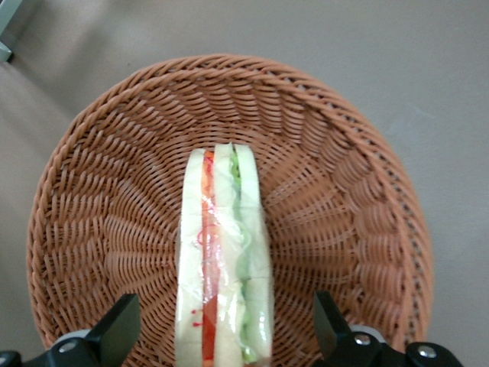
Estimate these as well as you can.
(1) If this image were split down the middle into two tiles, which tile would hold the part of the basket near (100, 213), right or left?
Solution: left
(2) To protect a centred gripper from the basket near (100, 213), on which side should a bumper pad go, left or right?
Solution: left
